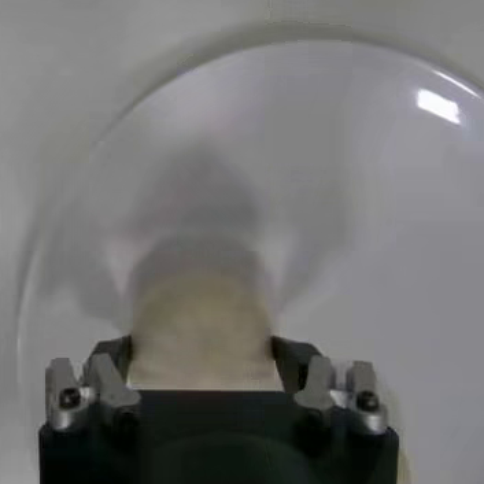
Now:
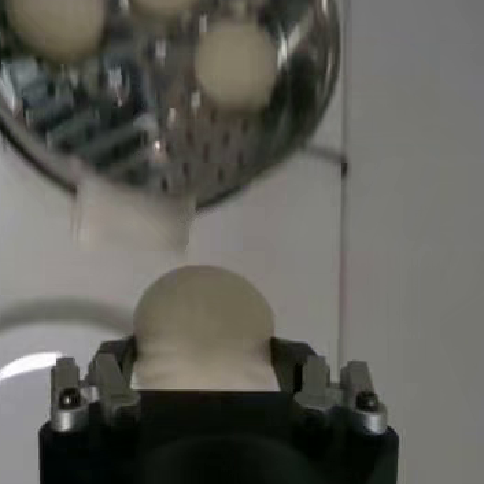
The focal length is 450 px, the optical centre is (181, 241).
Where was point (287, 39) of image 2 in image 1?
out of view
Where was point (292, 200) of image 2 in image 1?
out of view
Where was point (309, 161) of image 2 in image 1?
out of view
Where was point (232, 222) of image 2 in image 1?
out of view
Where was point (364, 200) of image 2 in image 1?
out of view
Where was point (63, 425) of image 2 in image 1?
on the gripper
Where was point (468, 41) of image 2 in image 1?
out of view
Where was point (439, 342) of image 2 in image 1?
out of view
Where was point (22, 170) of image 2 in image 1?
out of view
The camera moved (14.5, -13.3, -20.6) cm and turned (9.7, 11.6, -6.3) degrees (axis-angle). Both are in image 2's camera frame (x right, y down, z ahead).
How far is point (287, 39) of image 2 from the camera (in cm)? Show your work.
Match in image 1: out of view, so can't triangulate
Depth ≈ 38.8 cm
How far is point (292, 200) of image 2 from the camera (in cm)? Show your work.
Match in image 1: out of view, so can't triangulate
Depth ≈ 58.4 cm
